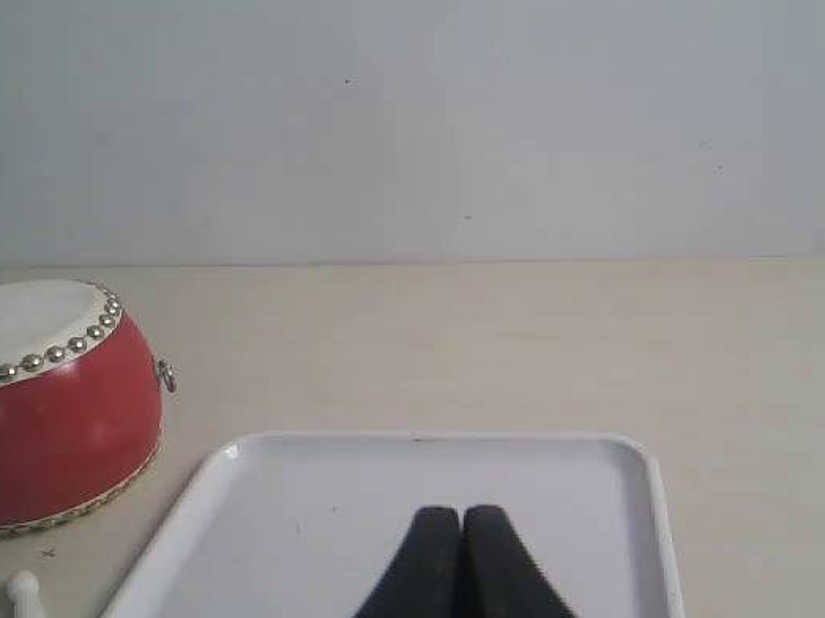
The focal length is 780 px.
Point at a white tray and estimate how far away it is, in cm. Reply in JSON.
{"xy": [289, 524], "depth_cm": 41.4}
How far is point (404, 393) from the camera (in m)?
0.52
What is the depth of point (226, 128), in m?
0.65
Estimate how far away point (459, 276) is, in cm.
67.0
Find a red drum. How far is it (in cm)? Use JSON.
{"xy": [57, 374], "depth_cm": 39.3}
